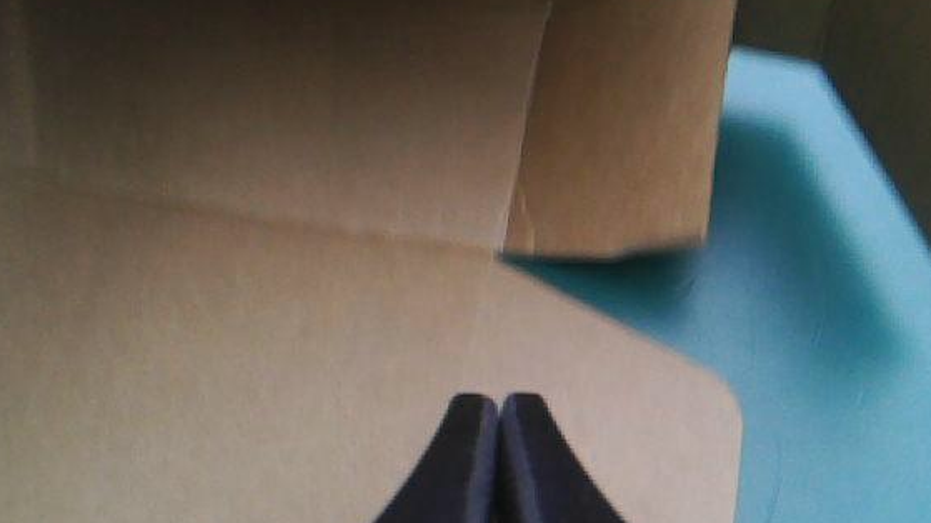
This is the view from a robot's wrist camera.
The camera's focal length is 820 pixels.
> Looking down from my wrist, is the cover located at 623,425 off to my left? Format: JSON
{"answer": false}
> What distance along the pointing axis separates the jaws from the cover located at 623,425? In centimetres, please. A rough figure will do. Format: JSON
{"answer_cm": 13}
